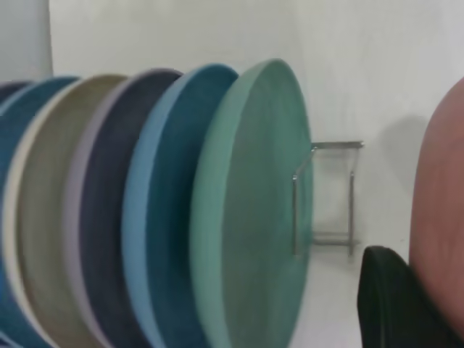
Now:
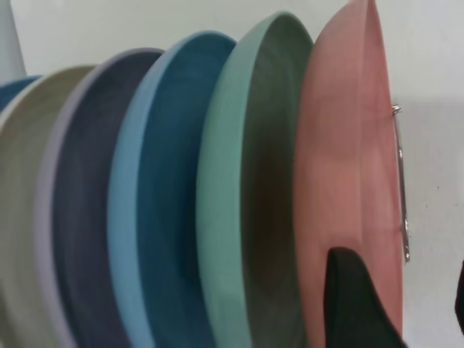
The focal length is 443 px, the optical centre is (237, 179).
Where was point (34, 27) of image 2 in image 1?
[65, 32]
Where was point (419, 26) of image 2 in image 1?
[387, 81]
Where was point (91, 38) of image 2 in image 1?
[114, 49]
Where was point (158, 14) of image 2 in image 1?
[175, 38]
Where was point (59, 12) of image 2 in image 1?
[90, 23]
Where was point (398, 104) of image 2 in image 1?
[363, 141]
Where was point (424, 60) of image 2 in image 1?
[388, 109]
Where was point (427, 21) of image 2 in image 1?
[394, 77]
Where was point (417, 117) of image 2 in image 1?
[377, 154]
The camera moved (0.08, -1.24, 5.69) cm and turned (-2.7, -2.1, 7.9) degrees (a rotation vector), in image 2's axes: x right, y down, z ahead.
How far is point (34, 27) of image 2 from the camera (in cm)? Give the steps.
Same point in image 1: (65, 32)
Lens distortion: small
Corrected for the turn = (65, 32) rotated by (2.7, 2.1, -7.9) degrees = (61, 35)
Disparity in x = 61 - 34 = 27 px
Pixels from centre = 61 - 237 = -176 px
Depth = (focal length × move right - pixels from centre × move ahead) / disparity = (443 × 0.08 - (-176) × 5.69) / 27 = (35.44 - (-1001.44)) / 27 = 1036.88 / 27 = 38.4 cm
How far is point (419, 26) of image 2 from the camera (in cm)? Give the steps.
Same point in image 1: (387, 81)
Lens distortion: small
Corrected for the turn = (387, 81) rotated by (2.7, 2.1, -7.9) degrees = (391, 36)
Disparity in x = 391 - 419 = -28 px
Pixels from centre = 391 - 237 = 154 px
Depth = (focal length × move right - pixels from centre × move ahead) / disparity = (443 × 0.08 - 154 × 5.69) / (-28) = (35.44 - 876.26) / (-28) = -840.82 / (-28) = 30.0 cm
